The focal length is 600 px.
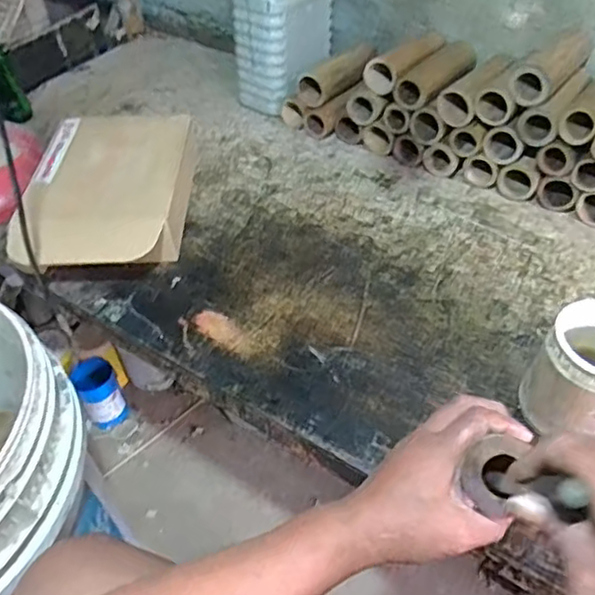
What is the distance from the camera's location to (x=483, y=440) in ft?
1.357

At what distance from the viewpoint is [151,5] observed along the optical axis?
139.3 centimetres

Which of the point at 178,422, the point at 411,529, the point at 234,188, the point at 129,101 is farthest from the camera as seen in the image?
the point at 178,422

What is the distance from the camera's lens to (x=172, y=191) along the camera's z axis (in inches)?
32.43

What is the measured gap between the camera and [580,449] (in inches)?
11.24

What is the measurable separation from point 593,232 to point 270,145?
1.725 ft

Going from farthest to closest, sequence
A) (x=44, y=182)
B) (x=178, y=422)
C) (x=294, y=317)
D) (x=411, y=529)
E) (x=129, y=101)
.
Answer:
(x=178, y=422), (x=129, y=101), (x=44, y=182), (x=294, y=317), (x=411, y=529)

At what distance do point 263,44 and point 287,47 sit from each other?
40 millimetres

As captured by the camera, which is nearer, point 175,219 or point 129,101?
point 175,219

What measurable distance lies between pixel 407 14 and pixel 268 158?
352 millimetres

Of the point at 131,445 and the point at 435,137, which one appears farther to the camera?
the point at 131,445

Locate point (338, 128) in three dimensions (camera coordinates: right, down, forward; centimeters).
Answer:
(6.9, -28.5, 100.4)

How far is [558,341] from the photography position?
555 millimetres

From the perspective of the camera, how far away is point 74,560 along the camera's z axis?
67.4 centimetres

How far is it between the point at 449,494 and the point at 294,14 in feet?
2.701

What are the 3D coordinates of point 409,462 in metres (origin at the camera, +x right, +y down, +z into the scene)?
(0.081, 0.119, 0.429)

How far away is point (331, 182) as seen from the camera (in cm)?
93.9

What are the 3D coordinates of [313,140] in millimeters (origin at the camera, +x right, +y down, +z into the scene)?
(28, -270, 1023)

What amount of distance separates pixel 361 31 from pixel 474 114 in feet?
1.141

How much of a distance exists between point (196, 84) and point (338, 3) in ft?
1.039

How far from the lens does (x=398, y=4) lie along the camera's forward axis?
3.347 feet

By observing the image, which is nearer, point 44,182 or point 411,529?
point 411,529

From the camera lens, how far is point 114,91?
1.182 m
